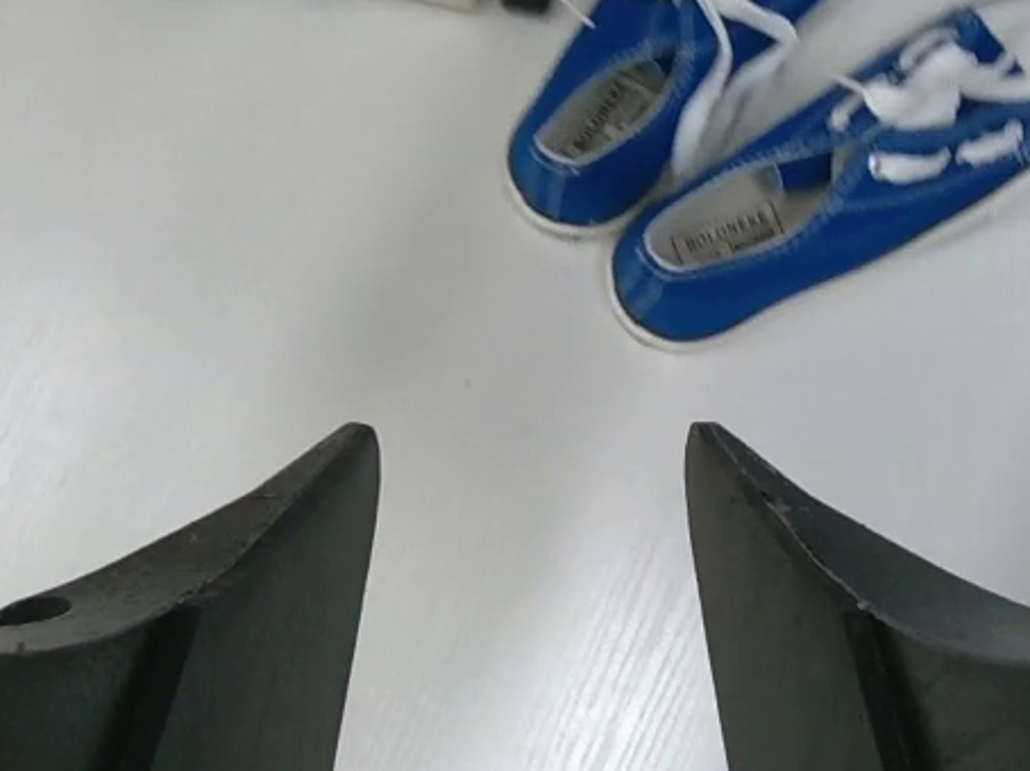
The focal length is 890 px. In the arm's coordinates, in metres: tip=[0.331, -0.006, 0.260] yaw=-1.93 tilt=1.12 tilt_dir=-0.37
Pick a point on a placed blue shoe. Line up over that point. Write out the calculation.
Placed blue shoe: at (686, 37)
Where the gripper would land: (517, 504)
Offset right in the picture ≈ 0.063 m
Offset up in the picture ≈ 0.181 m
Picture right, in the arm's axes = (cos(yaw), sin(yaw)) = (cos(-1.93), sin(-1.93)) = (-0.352, -0.936)
Picture up, in the arm's axes = (-sin(yaw), cos(yaw)) = (0.936, -0.352)
Move = offset right × picture right + offset up × picture up = 0.063 × (-0.352, -0.936) + 0.181 × (0.936, -0.352) = (0.147, -0.123) m
Goal = tip + move = (0.331, -0.006) + (0.147, -0.123) = (0.478, -0.129) m
Distance to move = √(0.147² + (-0.123)²) = 0.192 m
Already lined up (within 0.02 m)? 0.192 ≥ 0.02, so no
